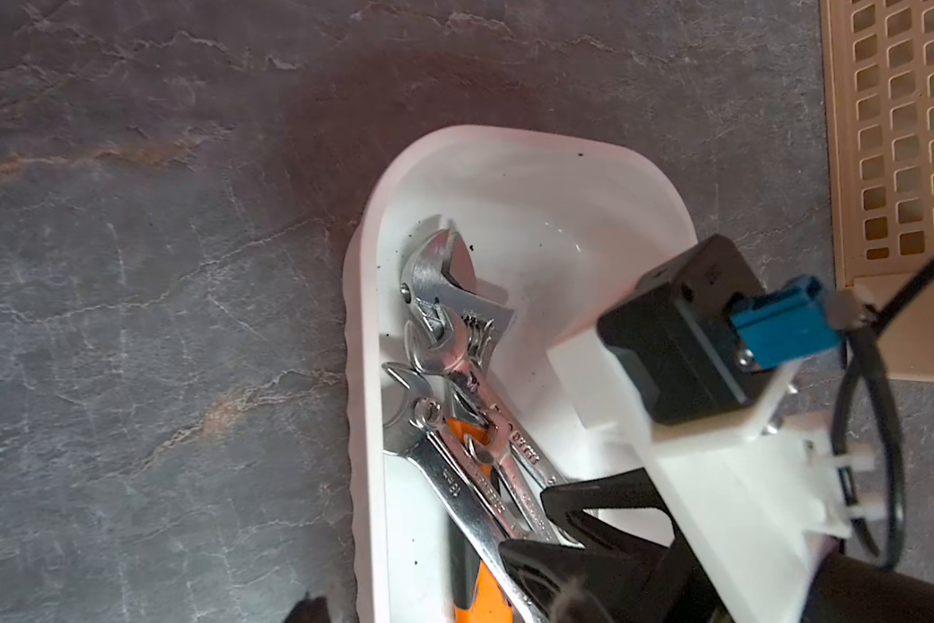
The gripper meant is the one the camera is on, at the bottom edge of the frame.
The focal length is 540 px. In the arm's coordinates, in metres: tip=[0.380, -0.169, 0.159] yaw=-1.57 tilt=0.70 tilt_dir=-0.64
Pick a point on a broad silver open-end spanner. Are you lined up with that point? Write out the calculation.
Broad silver open-end spanner: at (415, 433)
Going straight down, the gripper lands at: (287, 472)
Offset right in the picture ≈ 0.051 m
Offset up in the picture ≈ 0.014 m
Picture right, in the arm's axes = (cos(yaw), sin(yaw)) = (cos(-1.57), sin(-1.57)) = (0.001, -1.000)
Picture up, in the arm's axes = (-sin(yaw), cos(yaw)) = (1.000, 0.001)
Move = offset right × picture right + offset up × picture up = 0.051 × (0.001, -1.000) + 0.014 × (1.000, 0.001) = (0.014, -0.051) m
Target = tip + move = (0.380, -0.169) + (0.014, -0.051) = (0.394, -0.220) m
Length of the move = √(0.014² + (-0.051)²) = 0.053 m
Lined up (within 0.02 m)? 0.053 ≥ 0.02, so no
